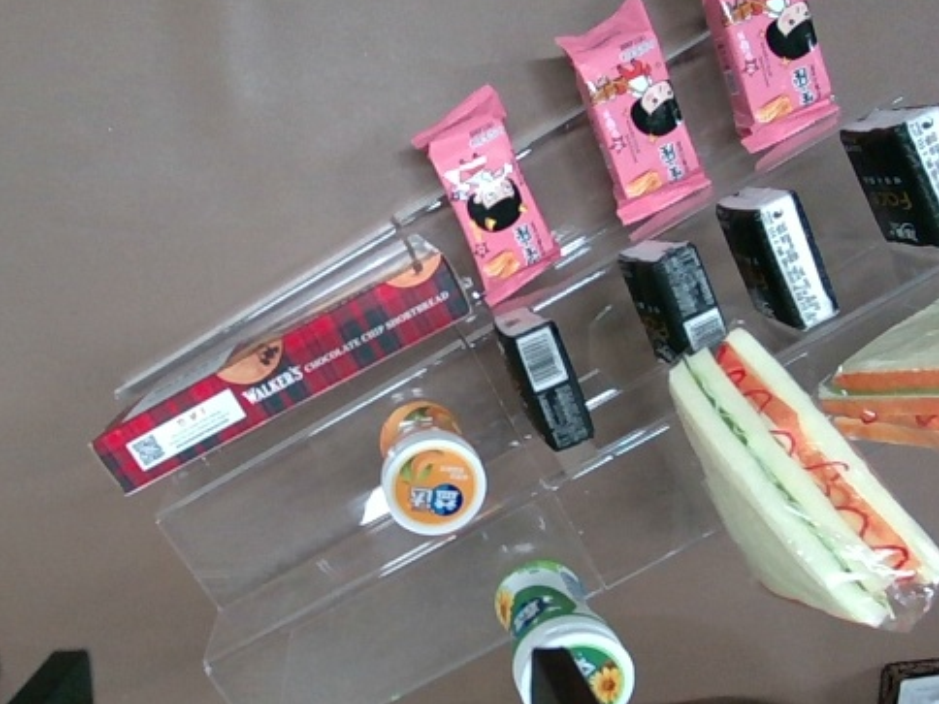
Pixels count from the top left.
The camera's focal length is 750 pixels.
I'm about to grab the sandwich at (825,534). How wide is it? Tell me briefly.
2.8 in wide.
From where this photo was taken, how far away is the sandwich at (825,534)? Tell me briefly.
I'd say 13.3 in.
